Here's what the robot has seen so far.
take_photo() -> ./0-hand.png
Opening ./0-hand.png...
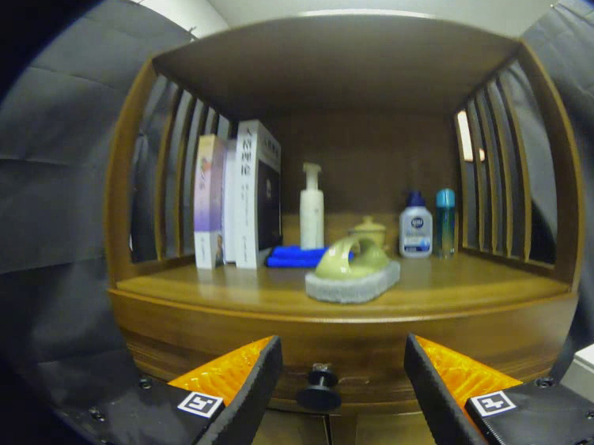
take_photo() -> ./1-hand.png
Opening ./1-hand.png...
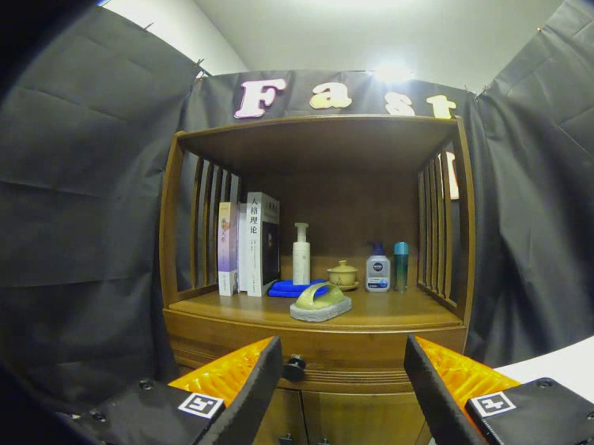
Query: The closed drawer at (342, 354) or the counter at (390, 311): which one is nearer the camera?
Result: the closed drawer
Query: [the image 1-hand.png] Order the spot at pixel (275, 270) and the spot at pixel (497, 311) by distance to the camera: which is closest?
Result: the spot at pixel (275, 270)
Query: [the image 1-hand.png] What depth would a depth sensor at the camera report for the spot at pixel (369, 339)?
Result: roughly 340 millimeters
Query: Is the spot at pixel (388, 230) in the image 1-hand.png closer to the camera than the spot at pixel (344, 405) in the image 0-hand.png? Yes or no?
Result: no
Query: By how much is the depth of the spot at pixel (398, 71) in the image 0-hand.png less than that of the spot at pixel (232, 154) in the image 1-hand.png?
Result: 251 millimeters
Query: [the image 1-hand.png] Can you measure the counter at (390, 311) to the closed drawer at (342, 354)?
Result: roughly 135 millimeters
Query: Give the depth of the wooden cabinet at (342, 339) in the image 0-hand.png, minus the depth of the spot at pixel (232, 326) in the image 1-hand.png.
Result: -204 millimeters
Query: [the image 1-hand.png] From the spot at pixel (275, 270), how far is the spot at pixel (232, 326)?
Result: roughly 308 millimeters
